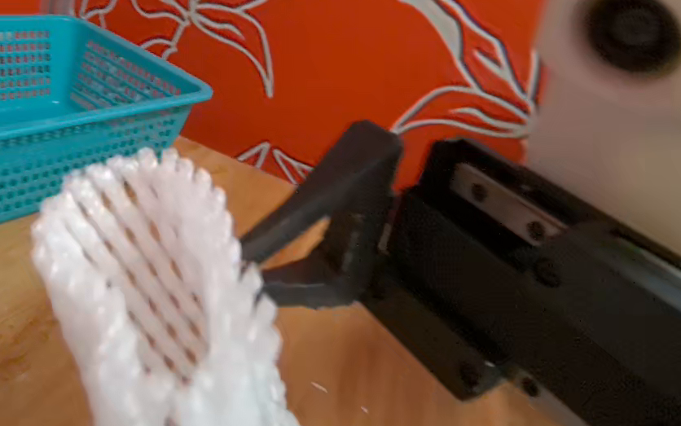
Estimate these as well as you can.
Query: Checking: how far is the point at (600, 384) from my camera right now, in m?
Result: 0.188
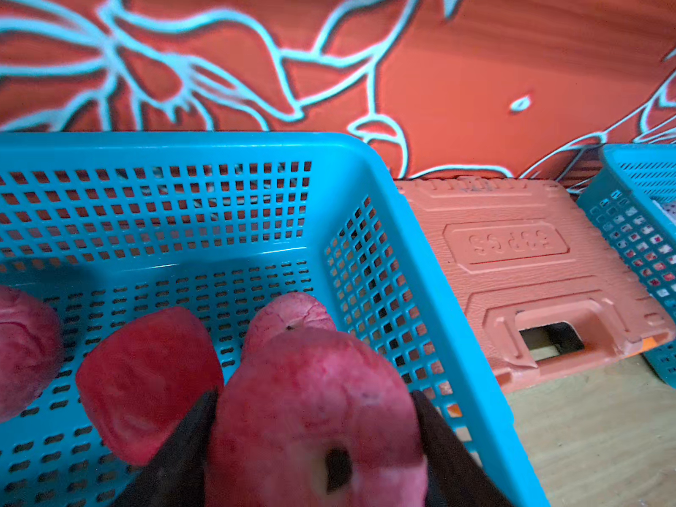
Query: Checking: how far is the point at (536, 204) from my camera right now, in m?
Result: 0.332
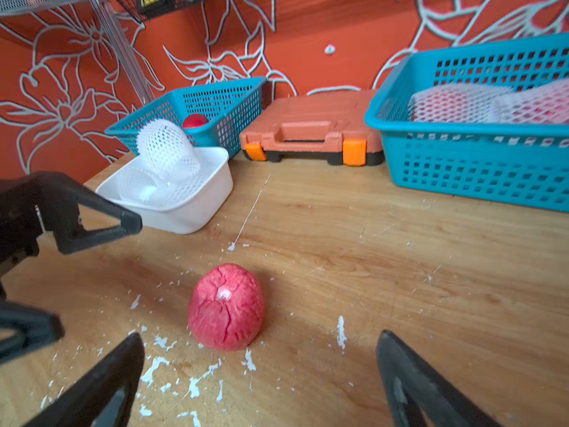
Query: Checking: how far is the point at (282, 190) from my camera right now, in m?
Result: 0.413
